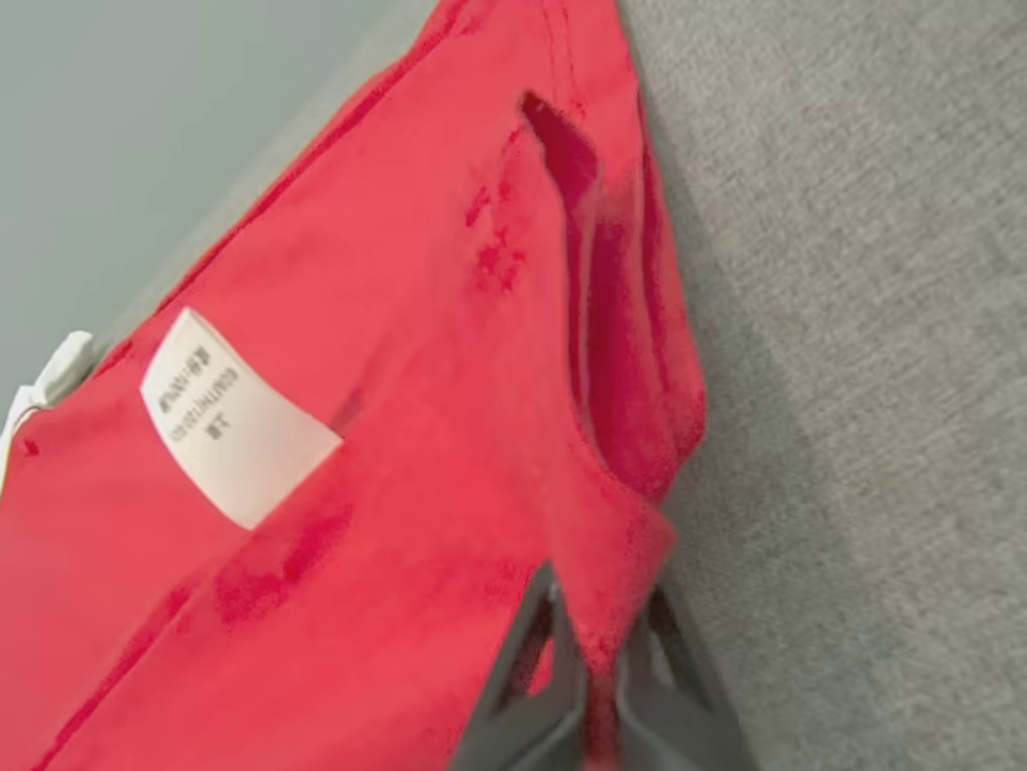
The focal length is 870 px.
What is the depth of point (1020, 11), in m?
0.121
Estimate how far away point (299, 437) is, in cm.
14.8
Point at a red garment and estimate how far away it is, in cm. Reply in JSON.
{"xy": [177, 684], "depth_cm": 17.8}
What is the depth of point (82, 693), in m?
0.216
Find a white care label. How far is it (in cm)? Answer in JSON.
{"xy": [248, 444], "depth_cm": 14.3}
